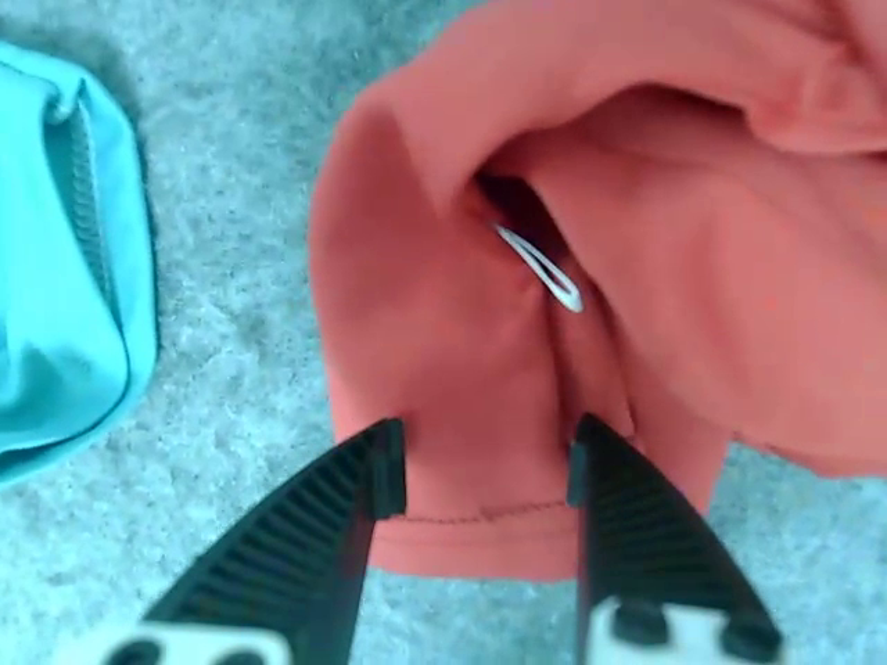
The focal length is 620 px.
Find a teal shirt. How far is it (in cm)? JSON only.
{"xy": [78, 319], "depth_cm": 14.0}
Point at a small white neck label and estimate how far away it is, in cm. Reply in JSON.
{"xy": [541, 263], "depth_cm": 12.0}
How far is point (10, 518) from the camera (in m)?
0.168
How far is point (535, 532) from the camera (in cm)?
13.3
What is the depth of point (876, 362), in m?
0.088
